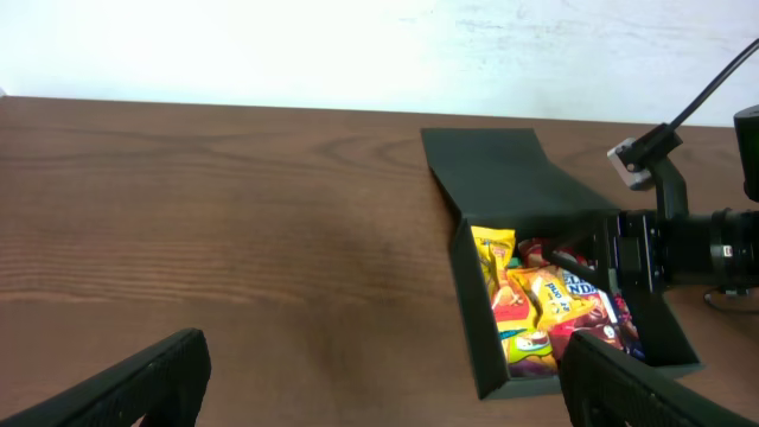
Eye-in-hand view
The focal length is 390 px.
Operator check: the box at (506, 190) left or right of TCP? -> right
Along the line the hand is pointing, how far ahead of the fingertips does the box lie (centimeters)? -> approximately 39.9 cm
